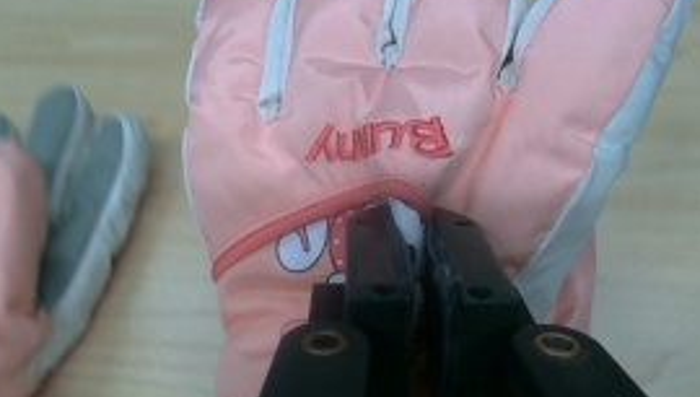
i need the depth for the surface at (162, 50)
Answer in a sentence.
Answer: The distance from the camera to the surface at (162, 50) is 12.4 inches.
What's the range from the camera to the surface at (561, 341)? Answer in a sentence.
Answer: Looking through the camera, the surface at (561, 341) is about 2.9 inches away.
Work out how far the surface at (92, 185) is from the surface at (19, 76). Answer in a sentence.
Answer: A string stretched from the surface at (92, 185) to the surface at (19, 76) would measure 5.1 inches.
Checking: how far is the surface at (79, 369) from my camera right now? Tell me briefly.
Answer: The scene depth at the surface at (79, 369) is 8.2 inches.
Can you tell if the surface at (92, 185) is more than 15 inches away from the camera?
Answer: nope
